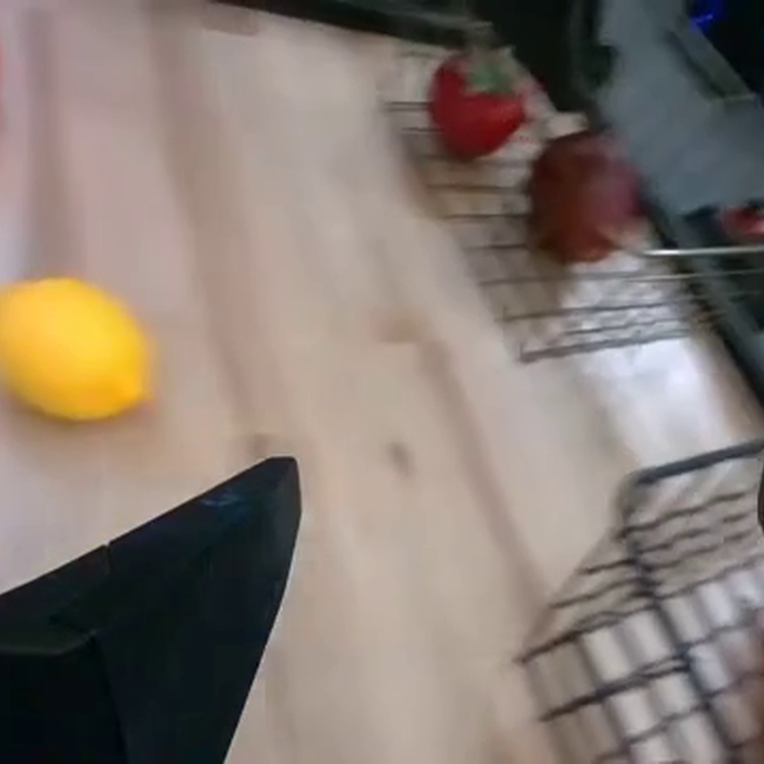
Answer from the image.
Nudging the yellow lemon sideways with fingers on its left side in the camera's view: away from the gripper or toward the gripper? toward the gripper
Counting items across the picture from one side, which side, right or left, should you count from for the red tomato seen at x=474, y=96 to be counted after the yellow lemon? left
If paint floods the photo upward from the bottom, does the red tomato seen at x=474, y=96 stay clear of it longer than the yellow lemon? yes
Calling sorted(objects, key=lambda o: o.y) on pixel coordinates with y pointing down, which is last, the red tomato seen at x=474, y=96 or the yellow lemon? the yellow lemon
